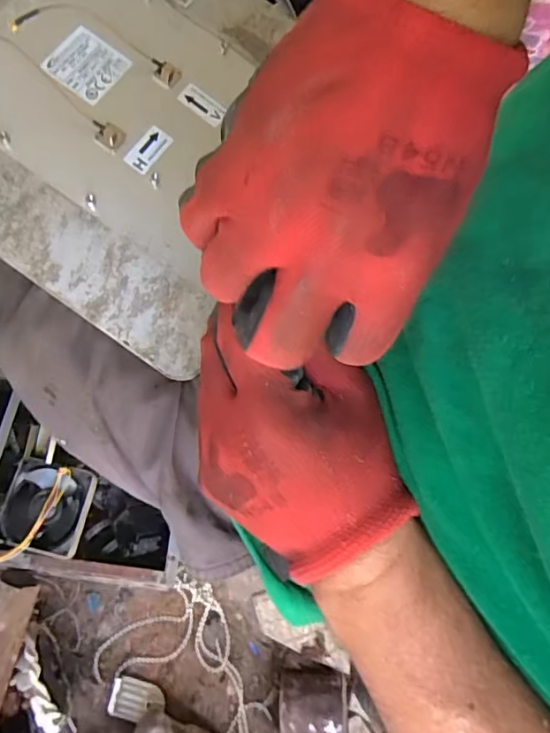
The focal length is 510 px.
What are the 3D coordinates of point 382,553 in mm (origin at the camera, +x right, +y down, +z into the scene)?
(43, 75, 234)

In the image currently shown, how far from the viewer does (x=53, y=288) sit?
1.078 feet

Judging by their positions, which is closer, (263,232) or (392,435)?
(263,232)

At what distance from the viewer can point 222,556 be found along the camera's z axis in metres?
0.335

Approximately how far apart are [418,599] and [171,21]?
415mm

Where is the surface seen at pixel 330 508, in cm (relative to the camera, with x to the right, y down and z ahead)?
(2.1, 5.6, 22.6)

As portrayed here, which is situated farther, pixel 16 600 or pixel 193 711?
pixel 193 711

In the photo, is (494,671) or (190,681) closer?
(494,671)

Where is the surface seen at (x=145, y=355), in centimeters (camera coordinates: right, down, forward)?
(-8.9, -1.0, 34.3)

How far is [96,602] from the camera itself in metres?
0.703

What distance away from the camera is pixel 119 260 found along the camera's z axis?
34.3 centimetres

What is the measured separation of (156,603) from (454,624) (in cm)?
58.1

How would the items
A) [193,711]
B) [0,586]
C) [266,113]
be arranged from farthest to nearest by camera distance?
[193,711]
[0,586]
[266,113]

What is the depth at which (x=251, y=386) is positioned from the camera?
215 mm

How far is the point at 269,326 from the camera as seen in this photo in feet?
0.589

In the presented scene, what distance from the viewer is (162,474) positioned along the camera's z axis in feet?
1.076

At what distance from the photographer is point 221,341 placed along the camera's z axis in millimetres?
236

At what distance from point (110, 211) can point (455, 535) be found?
0.931 feet

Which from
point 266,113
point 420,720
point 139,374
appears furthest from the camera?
point 139,374

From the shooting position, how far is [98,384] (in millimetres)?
333

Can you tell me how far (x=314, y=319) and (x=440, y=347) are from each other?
2.81 inches

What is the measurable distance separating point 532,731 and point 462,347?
14.5 centimetres

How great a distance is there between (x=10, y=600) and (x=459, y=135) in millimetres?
641
